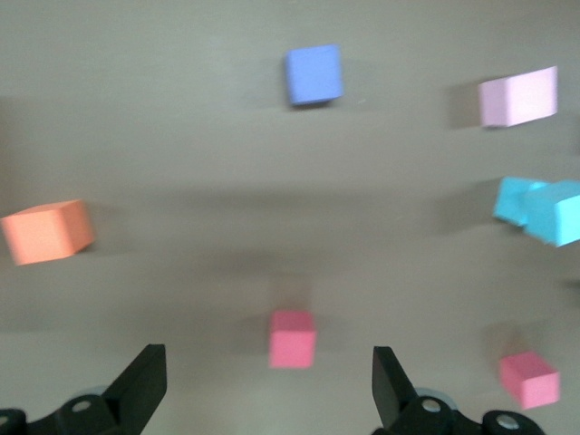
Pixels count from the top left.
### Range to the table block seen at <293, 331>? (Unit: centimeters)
50.5 cm.

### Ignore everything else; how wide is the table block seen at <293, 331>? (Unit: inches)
Roughly 2.6 in.

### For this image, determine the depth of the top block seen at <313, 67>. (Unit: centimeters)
About 41.0 cm.

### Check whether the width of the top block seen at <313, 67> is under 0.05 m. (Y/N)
N.

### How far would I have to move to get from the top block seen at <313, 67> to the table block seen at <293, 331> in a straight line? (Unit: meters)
About 0.352 m, straight-line.

